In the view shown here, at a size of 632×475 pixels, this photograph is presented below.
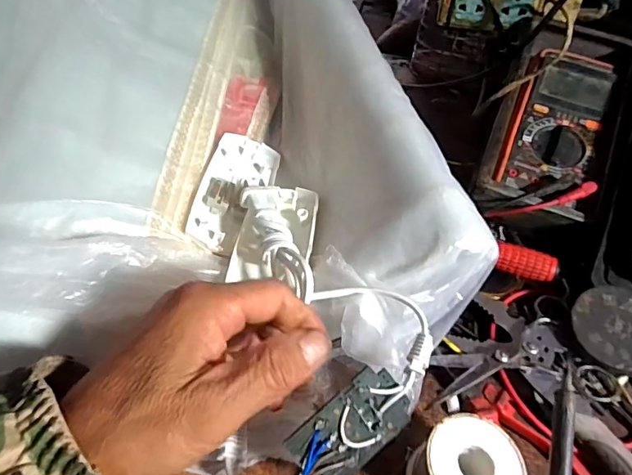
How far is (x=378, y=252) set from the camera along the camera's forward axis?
0.967ft

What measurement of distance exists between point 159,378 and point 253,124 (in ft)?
0.896

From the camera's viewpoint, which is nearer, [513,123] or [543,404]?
[543,404]

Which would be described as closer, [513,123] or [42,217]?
[42,217]

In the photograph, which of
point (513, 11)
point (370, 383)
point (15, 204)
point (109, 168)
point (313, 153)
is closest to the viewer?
point (370, 383)

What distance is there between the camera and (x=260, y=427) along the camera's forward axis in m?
0.295

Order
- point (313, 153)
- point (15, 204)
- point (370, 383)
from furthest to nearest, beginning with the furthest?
point (313, 153), point (15, 204), point (370, 383)

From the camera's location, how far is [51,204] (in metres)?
0.285

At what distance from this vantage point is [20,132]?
0.296 m

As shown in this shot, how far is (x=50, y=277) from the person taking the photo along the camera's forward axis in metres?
0.261

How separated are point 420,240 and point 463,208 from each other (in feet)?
0.102

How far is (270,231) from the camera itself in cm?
32.3

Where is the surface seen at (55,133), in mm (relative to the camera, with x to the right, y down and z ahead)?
(-171, -68, 305)

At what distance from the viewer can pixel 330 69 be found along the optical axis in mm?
364

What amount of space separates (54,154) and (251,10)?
0.849 feet

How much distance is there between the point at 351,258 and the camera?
0.302m

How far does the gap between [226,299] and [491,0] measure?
42.8cm

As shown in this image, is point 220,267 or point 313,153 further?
point 313,153

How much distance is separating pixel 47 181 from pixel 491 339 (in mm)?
311

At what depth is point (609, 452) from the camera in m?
0.287

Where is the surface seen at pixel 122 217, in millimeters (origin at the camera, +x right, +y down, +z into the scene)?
(-128, -13, 311)

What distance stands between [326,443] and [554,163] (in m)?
0.312

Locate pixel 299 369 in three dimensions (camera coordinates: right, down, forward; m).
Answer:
(-0.007, 0.059, 0.218)
